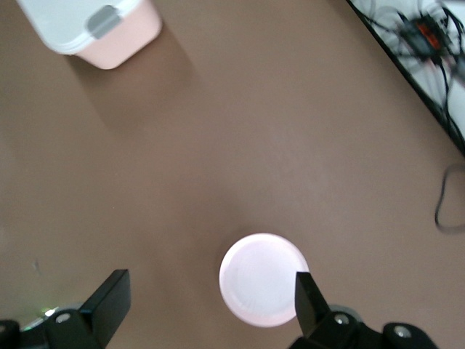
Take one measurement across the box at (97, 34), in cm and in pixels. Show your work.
Real size ≈ 23.8 cm
Endpoints: (38, 34), (158, 34)
Apparent size = 158 - 38 = 120 px
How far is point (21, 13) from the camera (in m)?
0.750
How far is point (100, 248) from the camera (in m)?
0.654
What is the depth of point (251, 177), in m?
0.613
